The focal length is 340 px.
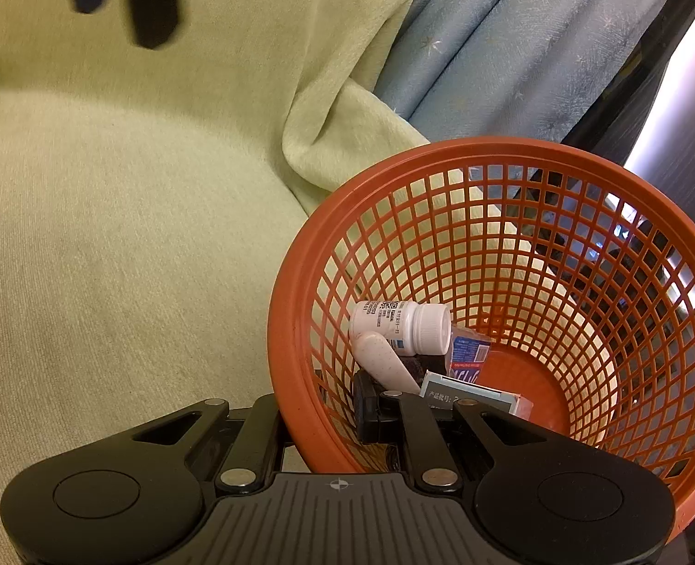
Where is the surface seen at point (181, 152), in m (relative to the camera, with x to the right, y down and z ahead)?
(-0.181, -0.144, 0.331)

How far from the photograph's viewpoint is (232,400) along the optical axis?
0.584ft

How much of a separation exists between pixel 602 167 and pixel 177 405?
0.868 feet

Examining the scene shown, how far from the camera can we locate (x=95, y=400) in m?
0.12

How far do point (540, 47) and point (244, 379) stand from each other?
562 mm

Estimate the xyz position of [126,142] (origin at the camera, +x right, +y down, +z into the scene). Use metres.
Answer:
(-0.216, -0.141, 0.271)

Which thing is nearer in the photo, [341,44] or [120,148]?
[120,148]

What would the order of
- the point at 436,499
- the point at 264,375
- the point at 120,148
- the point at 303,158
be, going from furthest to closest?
the point at 303,158
the point at 120,148
the point at 264,375
the point at 436,499

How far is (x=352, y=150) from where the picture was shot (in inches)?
17.39

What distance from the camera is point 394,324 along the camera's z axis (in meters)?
0.18

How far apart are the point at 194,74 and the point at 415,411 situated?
431mm

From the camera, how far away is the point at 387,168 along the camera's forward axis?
7.07 inches

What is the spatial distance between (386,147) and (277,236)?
0.595ft

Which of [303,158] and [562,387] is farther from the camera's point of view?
[303,158]

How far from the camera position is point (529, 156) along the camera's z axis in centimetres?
17.5

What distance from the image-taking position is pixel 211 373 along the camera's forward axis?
182mm

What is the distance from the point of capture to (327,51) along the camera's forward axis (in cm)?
41.1

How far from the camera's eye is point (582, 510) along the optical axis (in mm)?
40

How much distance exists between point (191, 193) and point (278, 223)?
0.363ft

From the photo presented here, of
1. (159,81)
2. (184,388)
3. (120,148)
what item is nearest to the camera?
(184,388)

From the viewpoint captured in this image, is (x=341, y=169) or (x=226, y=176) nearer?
(x=226, y=176)

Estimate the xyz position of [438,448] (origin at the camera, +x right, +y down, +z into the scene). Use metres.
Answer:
(0.019, 0.035, 0.066)

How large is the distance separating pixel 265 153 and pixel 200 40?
0.21 m
